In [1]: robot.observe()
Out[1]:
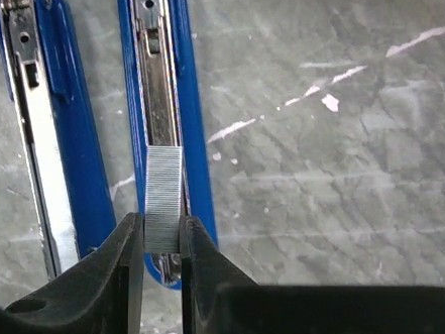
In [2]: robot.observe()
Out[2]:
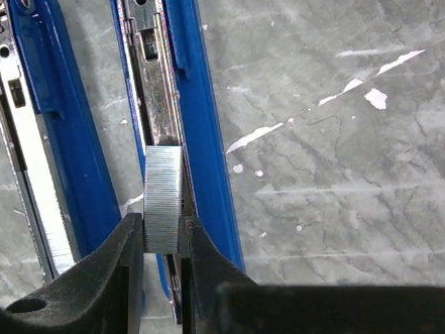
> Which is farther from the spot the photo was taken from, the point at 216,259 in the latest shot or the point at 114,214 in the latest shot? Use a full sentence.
Between the point at 216,259 in the latest shot and the point at 114,214 in the latest shot, the more distant from the lens is the point at 114,214 in the latest shot.
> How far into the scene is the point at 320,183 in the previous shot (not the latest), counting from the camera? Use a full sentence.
The point at 320,183 in the previous shot (not the latest) has a depth from the camera of 0.219 meters.
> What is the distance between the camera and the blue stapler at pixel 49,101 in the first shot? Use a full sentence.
The camera is separated from the blue stapler at pixel 49,101 in the first shot by 0.182 meters.
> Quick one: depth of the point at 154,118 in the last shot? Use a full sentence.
Seen from the camera, the point at 154,118 in the last shot lies at a depth of 0.156 meters.
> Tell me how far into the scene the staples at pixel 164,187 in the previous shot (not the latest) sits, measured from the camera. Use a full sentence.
The image puts the staples at pixel 164,187 in the previous shot (not the latest) at a depth of 0.149 meters.
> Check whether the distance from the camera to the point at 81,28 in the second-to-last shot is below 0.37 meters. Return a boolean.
True
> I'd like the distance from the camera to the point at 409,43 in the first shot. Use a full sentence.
The estimated depth of the point at 409,43 in the first shot from the camera is 0.215 meters.
